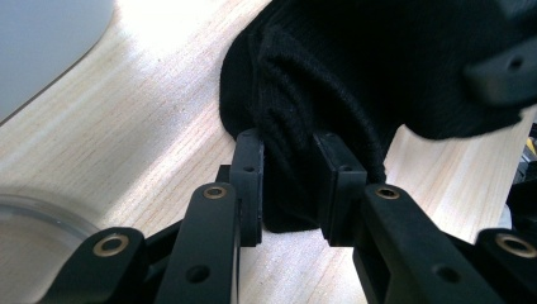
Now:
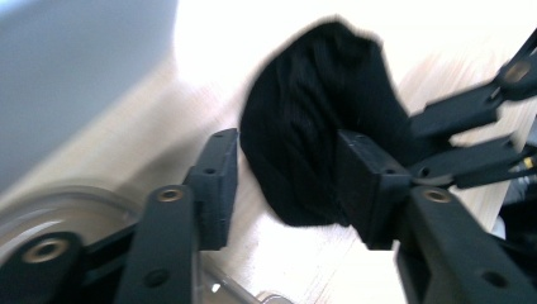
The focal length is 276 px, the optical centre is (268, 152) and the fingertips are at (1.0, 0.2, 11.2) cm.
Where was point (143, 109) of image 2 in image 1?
[81, 97]
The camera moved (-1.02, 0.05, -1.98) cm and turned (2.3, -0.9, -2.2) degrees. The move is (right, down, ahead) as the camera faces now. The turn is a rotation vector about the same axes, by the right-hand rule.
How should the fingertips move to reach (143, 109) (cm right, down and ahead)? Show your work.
Same point in image 1: (81, 97)
Lens distortion: small
With the camera's turn undone = (81, 97) rotated by (-2.3, 0.9, 2.2) degrees = (91, 102)
Shift in x = 91 - 143 = -52 px
Pixels from centre = 91 - 268 = -177 px
Depth = (focal length * move right - pixels from centre * move ahead) / shift = (276 * (-1.02) - (-177) * (-1.98)) / (-52) = (-281.52 - 350.46) / (-52) = -631.98 / (-52) = 12.2 cm
Right of the camera = (x - centre x) * depth / focal length = (143 - 268) * 12.2 / 276 = -5.5 cm
Down from the camera = (y - centre y) * depth / focal length = (109 - 152) * 12.2 / 276 = -1.9 cm
Offset = (right, down, depth) - fingertips = (-5.5, -1.9, 12.2) - (1.0, 0.2, 11.2) = (-6.5, -2.1, 1.0) cm
Would closing now pinch that exact spot? no
